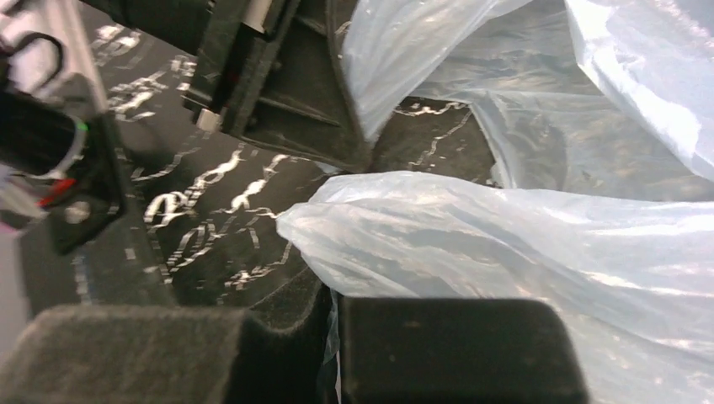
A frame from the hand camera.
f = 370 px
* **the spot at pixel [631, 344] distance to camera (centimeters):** 15.8
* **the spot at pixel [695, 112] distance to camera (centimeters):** 14.2
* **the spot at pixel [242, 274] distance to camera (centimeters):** 24.2
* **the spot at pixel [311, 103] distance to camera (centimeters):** 18.3
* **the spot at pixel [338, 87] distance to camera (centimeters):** 18.1
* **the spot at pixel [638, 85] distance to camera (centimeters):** 14.9
